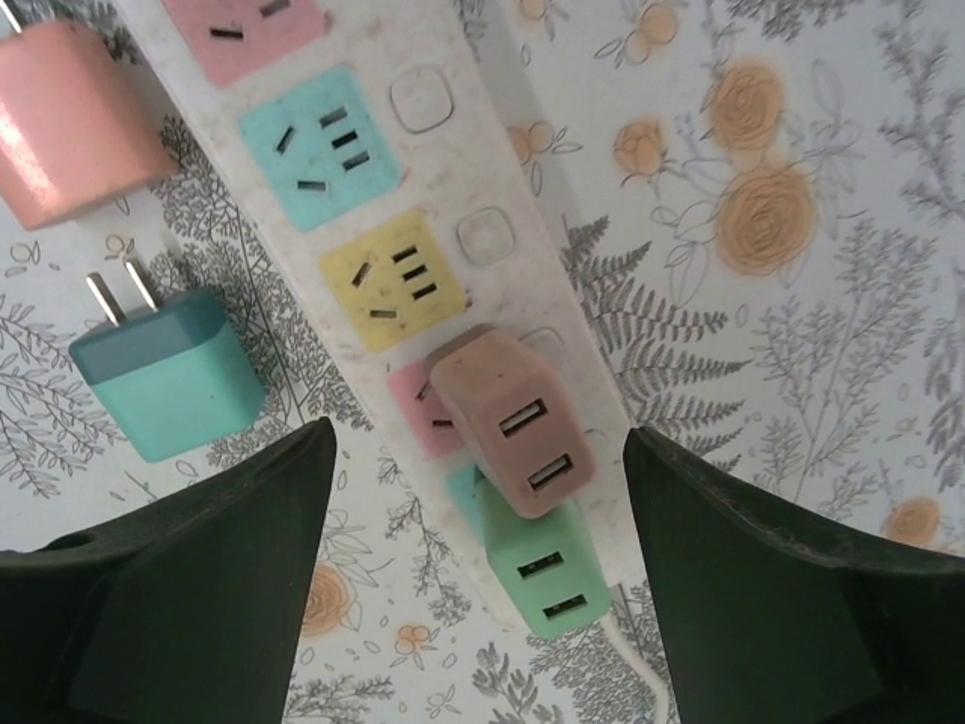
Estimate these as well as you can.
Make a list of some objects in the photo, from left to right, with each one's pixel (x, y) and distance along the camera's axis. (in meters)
- pink plug adapter: [76, 134], 0.156 m
- teal plug adapter: [175, 377], 0.181 m
- white power strip: [332, 122], 0.161 m
- pink plug adapter: [513, 409], 0.144 m
- green plug adapter: [548, 566], 0.164 m

